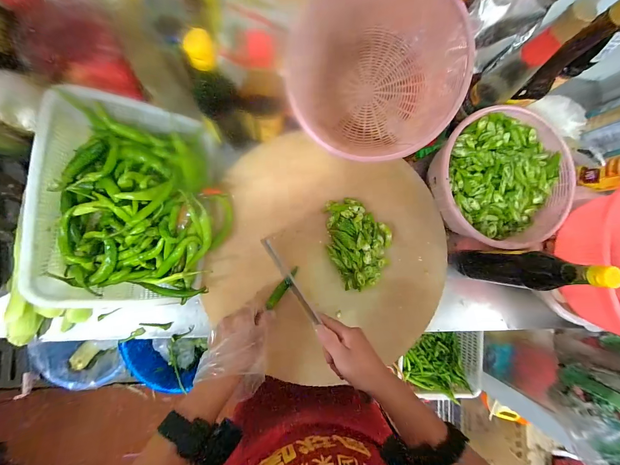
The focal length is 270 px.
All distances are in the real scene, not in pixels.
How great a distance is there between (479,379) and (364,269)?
3.201 feet

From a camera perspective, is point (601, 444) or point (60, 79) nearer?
point (60, 79)

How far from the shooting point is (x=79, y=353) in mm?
924

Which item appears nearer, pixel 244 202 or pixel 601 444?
pixel 244 202

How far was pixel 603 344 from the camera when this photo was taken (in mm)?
593

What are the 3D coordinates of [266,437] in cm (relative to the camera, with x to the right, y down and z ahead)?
(-7.0, 33.3, 43.0)

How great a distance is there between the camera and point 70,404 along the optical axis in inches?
47.65

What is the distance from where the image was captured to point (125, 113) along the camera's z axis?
401 millimetres

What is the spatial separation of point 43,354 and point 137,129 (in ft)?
3.02

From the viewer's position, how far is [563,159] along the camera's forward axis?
488mm

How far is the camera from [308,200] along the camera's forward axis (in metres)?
0.49

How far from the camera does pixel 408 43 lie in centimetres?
45.4

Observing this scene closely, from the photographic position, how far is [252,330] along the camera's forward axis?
39.7 centimetres

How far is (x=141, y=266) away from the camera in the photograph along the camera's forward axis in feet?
1.41

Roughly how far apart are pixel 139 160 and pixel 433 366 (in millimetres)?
1201

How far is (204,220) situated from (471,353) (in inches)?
46.21

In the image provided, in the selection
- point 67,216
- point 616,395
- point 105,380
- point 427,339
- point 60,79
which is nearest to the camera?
point 67,216

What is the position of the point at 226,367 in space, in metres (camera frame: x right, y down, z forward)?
(-0.112, 0.180, 0.354)

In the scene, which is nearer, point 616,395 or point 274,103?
point 274,103

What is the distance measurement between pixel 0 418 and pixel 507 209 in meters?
1.84

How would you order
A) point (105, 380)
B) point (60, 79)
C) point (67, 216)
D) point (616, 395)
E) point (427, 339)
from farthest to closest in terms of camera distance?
point (427, 339), point (105, 380), point (616, 395), point (60, 79), point (67, 216)

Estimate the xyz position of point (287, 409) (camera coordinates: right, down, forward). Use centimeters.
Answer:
(-3.8, 30.4, 45.6)

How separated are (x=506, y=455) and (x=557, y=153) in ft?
6.05
